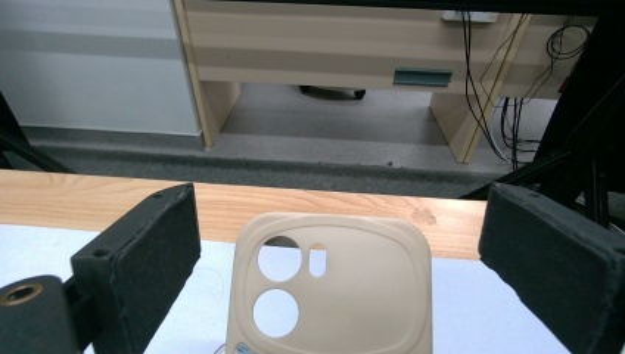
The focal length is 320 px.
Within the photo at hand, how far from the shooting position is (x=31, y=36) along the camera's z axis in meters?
1.20

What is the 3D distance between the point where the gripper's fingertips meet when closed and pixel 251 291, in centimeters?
5.5

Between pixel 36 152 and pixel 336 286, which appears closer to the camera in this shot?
pixel 336 286

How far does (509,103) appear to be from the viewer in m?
1.39

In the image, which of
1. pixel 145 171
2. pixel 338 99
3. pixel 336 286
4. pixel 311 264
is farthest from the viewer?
pixel 338 99

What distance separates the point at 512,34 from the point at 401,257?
1.27 metres

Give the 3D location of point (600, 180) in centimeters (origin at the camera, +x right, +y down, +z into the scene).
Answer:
(87.7, 1.3, 96.4)

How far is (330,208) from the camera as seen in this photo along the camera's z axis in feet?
1.09

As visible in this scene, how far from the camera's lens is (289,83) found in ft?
4.21

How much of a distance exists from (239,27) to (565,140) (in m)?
1.16

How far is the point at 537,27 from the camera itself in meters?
1.07

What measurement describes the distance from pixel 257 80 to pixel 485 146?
1144 millimetres

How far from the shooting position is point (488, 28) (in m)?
1.08

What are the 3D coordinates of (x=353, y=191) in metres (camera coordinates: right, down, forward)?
(0.169, 0.059, 1.308)

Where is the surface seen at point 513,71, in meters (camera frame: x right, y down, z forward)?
(0.743, -0.385, 1.168)

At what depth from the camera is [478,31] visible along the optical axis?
1.09 m

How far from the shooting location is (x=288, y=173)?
138.1cm

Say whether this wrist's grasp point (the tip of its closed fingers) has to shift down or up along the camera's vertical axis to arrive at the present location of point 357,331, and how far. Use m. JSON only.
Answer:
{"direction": "down", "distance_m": 0.054}

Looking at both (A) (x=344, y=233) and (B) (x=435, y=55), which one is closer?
(A) (x=344, y=233)

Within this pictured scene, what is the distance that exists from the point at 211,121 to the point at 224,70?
300mm

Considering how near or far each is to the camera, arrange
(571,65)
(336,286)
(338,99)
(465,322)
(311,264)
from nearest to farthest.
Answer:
(336,286) → (465,322) → (311,264) → (571,65) → (338,99)

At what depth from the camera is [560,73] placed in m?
1.15

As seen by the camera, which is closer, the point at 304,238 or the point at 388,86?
the point at 304,238

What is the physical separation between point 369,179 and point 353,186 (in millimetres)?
90

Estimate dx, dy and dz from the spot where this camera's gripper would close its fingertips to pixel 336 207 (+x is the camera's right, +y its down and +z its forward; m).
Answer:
(0.018, 0.026, 0.222)

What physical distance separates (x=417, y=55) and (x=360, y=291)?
1.21 metres

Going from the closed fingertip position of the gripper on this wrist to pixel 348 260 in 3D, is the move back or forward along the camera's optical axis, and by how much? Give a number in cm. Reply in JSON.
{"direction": "forward", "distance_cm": 1.9}
